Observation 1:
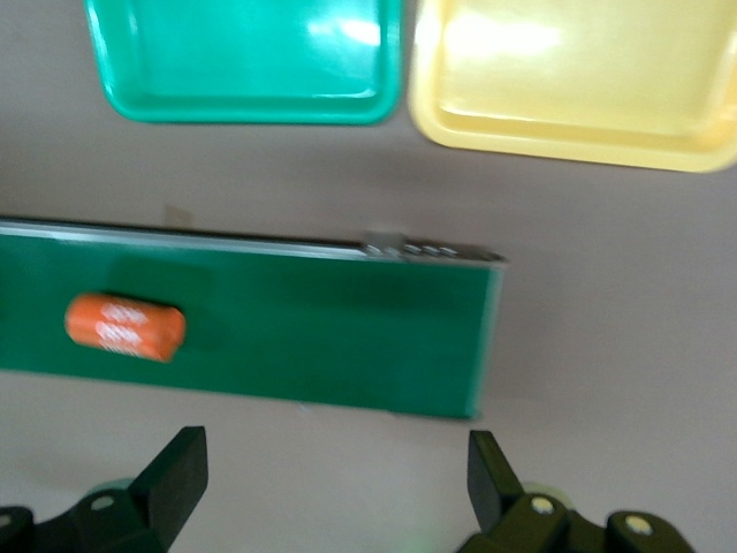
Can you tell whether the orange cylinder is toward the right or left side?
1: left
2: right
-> 1
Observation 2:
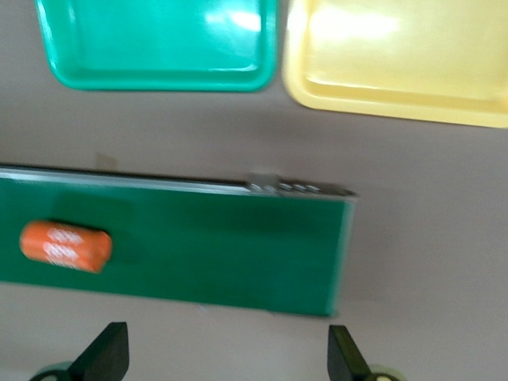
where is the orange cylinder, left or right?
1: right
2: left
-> 2
